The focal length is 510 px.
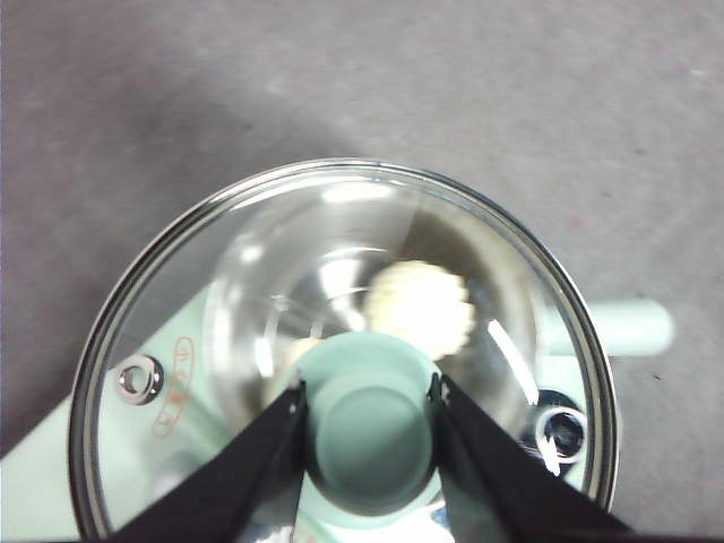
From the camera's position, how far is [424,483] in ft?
0.335

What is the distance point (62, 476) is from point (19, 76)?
30.2cm

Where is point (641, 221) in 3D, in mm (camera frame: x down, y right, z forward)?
(-42, 222, 423)

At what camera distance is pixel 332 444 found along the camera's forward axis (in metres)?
0.102

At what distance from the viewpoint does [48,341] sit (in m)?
0.347

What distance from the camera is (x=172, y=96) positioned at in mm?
395

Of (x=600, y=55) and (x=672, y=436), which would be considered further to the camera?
(x=600, y=55)

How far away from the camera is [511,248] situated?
0.169 m

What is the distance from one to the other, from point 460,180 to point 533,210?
0.063 m

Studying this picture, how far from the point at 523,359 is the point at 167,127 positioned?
331mm

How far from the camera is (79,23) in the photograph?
1.311ft

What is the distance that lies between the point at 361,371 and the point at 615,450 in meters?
0.091

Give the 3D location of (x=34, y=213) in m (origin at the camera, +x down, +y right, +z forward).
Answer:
(-0.042, -0.237, 0.365)

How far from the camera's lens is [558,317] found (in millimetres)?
162

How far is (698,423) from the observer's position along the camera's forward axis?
0.391 metres

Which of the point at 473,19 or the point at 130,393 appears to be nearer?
the point at 130,393

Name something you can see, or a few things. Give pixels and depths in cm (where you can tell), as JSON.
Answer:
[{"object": "lid glass", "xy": [226, 293]}, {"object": "ridged bun", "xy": [421, 302], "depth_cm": 18.4}]
